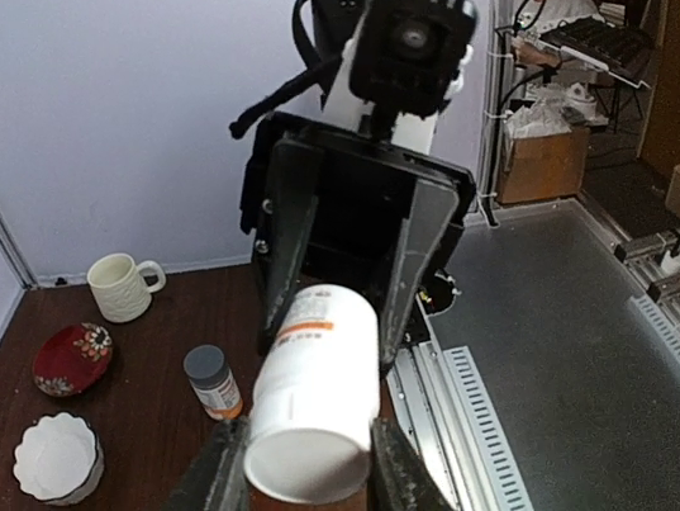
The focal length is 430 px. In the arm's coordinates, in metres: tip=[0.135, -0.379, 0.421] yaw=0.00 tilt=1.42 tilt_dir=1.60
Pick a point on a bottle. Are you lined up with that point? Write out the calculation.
Bottle: at (208, 370)
Going straight down, the gripper lands at: (307, 439)
Error right in the picture ≈ -0.160 m
Error up in the picture ≈ 0.245 m
Picture right, in the arm's axes = (cos(yaw), sin(yaw)) = (cos(0.00), sin(0.00)) = (1.000, 0.000)
Picture up, in the arm's axes = (-sin(yaw), cos(yaw)) = (0.000, 1.000)
Move = error right × picture right + error up × picture up = -0.160 × (1.000, 0.000) + 0.245 × (0.000, 1.000) = (-0.160, 0.245) m
New position = tip + move = (0.135, -0.379) + (-0.160, 0.245) = (-0.025, -0.134) m
Length of the move = √((-0.160)² + 0.245²) = 0.293 m
Lined up (within 0.02 m)? 0.293 ≥ 0.02, so no
